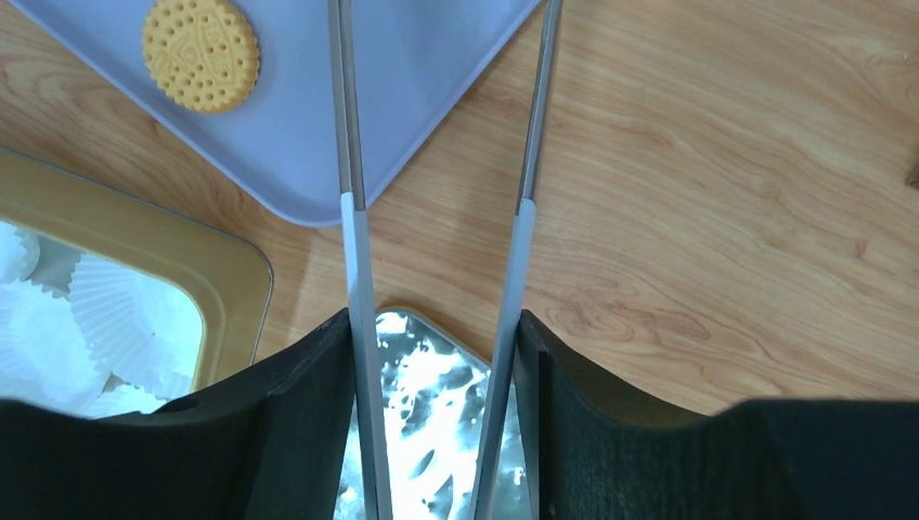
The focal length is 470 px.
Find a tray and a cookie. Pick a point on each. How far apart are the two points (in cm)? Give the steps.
Tray: pixel (429, 42), depth ≈ 19.7 cm
Cookie: pixel (199, 42), depth ≈ 19.3 cm
Difference across the image ≈ 9.6 cm
Depth difference = 19.7 − 19.3 = 0.4 cm
Total distance = √(difference across the image² + depth difference²) = √(9.6² + 0.4²) = 9.6 cm
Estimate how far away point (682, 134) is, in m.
0.20
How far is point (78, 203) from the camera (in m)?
0.20
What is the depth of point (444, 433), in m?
0.26
